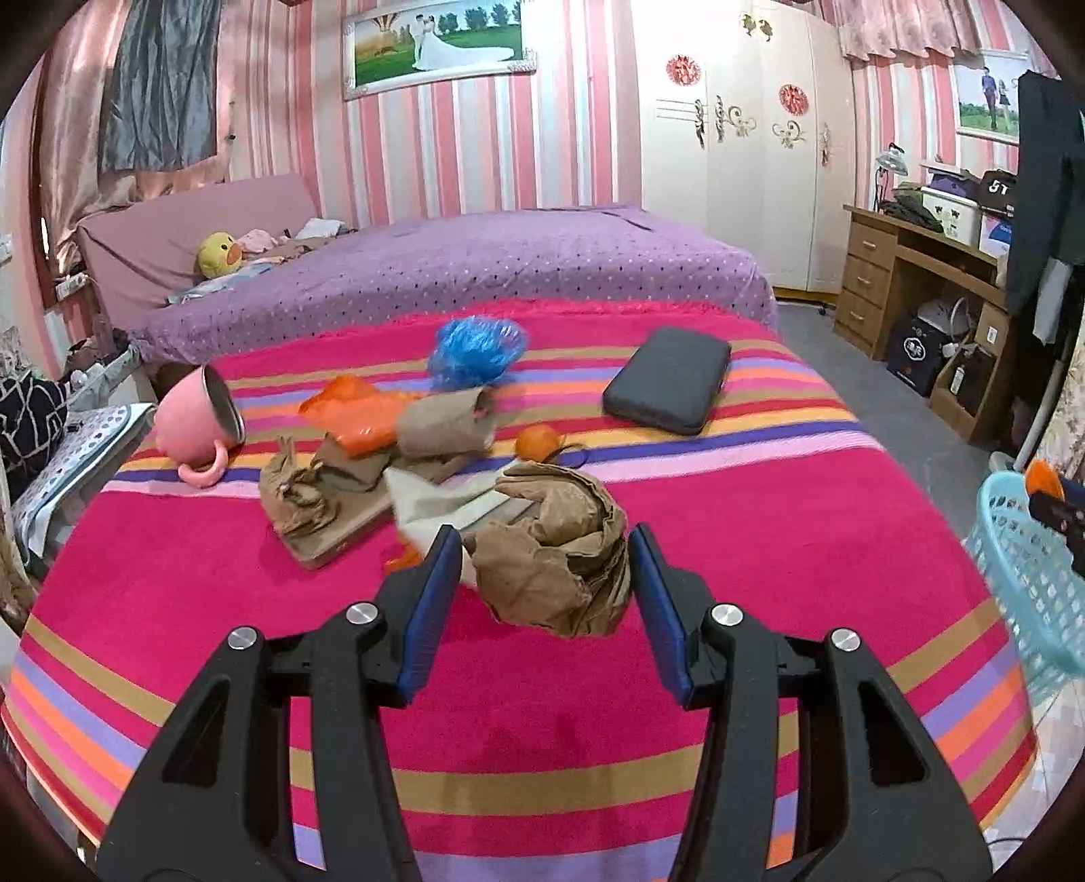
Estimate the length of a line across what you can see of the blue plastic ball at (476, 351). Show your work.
Real size ~ 8.0 cm
Endpoints: (429, 359), (526, 343)
Size in the image = sqrt((526 - 429)**2 + (359 - 343)**2) = 98 px
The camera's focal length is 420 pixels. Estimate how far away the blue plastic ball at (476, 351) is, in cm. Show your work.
Distance = focal length * real size / size in the image = 420 * 8.0 / 98 = 34.3 cm
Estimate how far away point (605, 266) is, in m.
0.957
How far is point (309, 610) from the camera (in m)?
0.178
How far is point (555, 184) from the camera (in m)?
2.526
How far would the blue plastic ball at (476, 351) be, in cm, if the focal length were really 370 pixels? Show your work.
Distance = focal length * real size / size in the image = 370 * 8.0 / 98 = 30.2 cm
